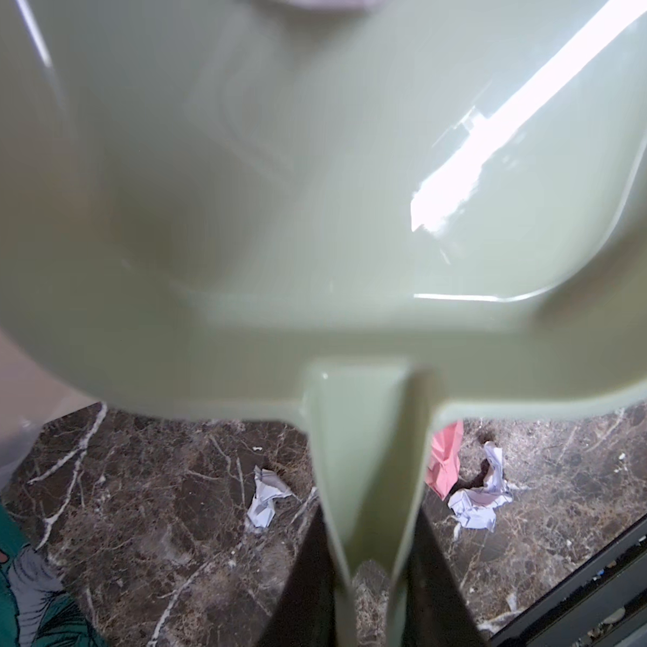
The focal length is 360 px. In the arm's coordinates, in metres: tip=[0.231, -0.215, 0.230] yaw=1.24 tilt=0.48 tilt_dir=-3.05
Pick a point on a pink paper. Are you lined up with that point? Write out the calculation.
Pink paper: at (442, 466)
Going straight down, the gripper lands at: (366, 523)
Offset right in the image: about 0.020 m
Offset up in the image: about -0.066 m (measured parallel to the ground, though from here the point appears above the landing spot)
Image right, in the arm's axes = (cos(yaw), sin(yaw)) = (cos(1.24), sin(1.24)) = (0.325, 0.946)
Image up, in the arm's axes = (-sin(yaw), cos(yaw)) = (-0.946, 0.325)
Move = offset right * image right + offset up * image up = 0.020 * (0.325, 0.946) + (-0.066) * (-0.946, 0.325) = (0.069, -0.003) m
New position = tip + move = (0.231, -0.215) + (0.069, -0.003) = (0.300, -0.218) m
Length of the move = sqrt(0.069^2 + (-0.003)^2) = 0.069 m
Lined up (within 0.02 m)? 0.069 >= 0.02, so no
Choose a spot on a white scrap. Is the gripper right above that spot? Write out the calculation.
White scrap: at (270, 488)
Going straight down, the gripper lands at: (366, 523)
Offset right in the image: about -0.131 m
Offset up in the image: about -0.100 m (measured parallel to the ground, though from here the point appears above the landing spot)
Image right, in the arm's axes = (cos(yaw), sin(yaw)) = (cos(1.24), sin(1.24)) = (0.325, 0.946)
Image up, in the arm's axes = (-sin(yaw), cos(yaw)) = (-0.946, 0.325)
Move = offset right * image right + offset up * image up = -0.131 * (0.325, 0.946) + (-0.100) * (-0.946, 0.325) = (0.052, -0.156) m
New position = tip + move = (0.231, -0.215) + (0.052, -0.156) = (0.283, -0.371) m
Length of the move = sqrt(0.052^2 + (-0.156)^2) = 0.164 m
Lined up (within 0.02 m)? 0.164 >= 0.02, so no
